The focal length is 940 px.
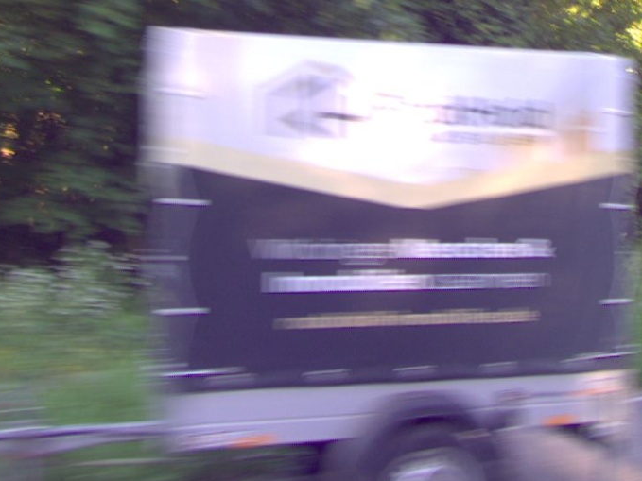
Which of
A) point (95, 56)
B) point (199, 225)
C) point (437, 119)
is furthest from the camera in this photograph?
point (95, 56)

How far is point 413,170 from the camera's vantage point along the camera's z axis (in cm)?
412

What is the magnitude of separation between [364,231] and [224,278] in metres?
0.63

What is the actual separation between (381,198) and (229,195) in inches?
26.1

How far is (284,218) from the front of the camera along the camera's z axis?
396 centimetres

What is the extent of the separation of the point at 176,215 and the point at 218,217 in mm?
173

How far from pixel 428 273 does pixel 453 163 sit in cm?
49

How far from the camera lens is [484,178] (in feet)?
13.8

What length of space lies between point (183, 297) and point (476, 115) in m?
1.50

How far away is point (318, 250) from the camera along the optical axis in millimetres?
3991

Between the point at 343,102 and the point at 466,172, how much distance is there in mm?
638

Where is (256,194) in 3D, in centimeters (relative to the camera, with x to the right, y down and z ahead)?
(-26, -19, 391)

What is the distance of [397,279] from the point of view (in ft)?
13.4

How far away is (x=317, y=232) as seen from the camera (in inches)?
158

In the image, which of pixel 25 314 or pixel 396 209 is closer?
pixel 396 209

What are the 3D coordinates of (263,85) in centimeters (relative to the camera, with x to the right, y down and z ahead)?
(-24, -63, 395)

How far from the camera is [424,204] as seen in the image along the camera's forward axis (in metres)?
4.10

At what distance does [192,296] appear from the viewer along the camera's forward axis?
12.7 feet

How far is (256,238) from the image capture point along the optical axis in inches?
154

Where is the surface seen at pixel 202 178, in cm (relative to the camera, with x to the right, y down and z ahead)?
(-48, -25, 388)

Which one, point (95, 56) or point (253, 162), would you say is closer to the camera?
point (253, 162)

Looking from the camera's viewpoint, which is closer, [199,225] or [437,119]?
[199,225]

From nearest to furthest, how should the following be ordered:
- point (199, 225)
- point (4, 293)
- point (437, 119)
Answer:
point (199, 225)
point (437, 119)
point (4, 293)
